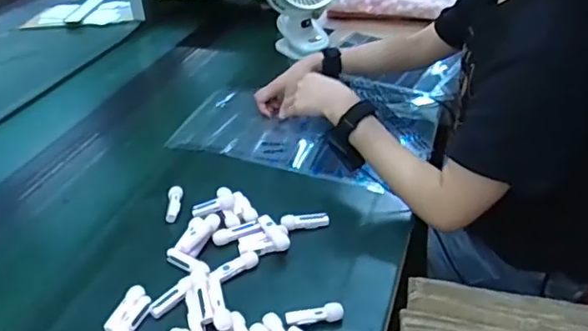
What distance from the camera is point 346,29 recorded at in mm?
1351

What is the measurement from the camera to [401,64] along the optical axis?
1.065 meters

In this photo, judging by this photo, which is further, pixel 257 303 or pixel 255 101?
pixel 255 101

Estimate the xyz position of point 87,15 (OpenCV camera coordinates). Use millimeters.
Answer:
(-583, -423, 1530)

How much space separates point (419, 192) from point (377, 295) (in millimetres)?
138

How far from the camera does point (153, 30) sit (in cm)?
145.4

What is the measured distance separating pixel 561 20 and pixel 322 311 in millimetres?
424

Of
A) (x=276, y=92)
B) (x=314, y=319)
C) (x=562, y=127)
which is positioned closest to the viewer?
(x=314, y=319)

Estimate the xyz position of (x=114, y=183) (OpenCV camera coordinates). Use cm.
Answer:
(-28.7, 2.8, 88.4)

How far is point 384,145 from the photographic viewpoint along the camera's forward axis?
2.495ft

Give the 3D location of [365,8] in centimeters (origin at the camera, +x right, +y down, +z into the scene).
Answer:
(16.9, -37.2, 132.5)

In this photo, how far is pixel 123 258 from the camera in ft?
2.361

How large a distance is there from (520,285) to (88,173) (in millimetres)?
689

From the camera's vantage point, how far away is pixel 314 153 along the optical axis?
862 millimetres

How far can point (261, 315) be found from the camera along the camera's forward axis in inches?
25.19

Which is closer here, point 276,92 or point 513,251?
point 513,251

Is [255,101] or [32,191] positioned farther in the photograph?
[255,101]

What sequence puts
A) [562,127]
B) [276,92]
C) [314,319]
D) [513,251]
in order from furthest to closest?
[276,92], [513,251], [562,127], [314,319]

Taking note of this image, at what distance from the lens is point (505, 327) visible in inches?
26.98

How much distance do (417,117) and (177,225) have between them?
480 mm

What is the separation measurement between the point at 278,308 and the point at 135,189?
0.333 metres

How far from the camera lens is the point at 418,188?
72.2 cm
